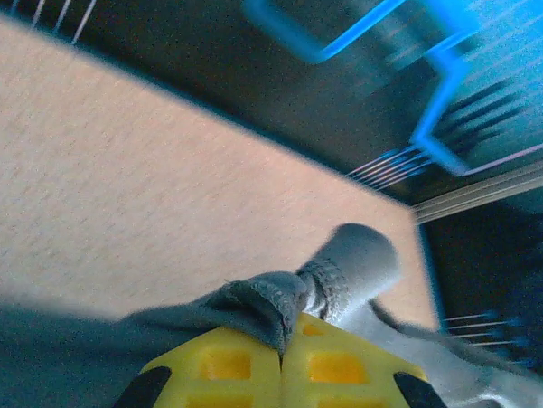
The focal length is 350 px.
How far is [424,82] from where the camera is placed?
0.478 metres

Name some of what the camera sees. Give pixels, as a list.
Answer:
- t-shirt (259, 298)

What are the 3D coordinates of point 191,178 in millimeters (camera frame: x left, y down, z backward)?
(95, -30, -420)

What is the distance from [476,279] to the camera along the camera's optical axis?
29.46 inches

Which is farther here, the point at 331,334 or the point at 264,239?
the point at 264,239

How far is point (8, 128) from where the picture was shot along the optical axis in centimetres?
30.3

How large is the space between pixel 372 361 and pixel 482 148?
697 mm

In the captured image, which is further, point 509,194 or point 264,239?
point 509,194

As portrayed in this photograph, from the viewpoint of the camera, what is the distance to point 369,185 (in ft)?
2.442

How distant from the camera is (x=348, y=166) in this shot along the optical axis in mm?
669

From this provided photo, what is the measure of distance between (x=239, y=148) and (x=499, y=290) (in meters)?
0.614

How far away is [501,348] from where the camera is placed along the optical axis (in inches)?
26.93

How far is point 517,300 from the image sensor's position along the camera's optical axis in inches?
26.95

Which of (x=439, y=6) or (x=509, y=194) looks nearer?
(x=439, y=6)

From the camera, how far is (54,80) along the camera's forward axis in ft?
1.133

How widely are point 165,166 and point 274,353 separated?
36.0 centimetres

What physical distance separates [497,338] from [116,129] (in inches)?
30.67

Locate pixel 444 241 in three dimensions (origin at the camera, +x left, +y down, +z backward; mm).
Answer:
(-407, 87, -820)
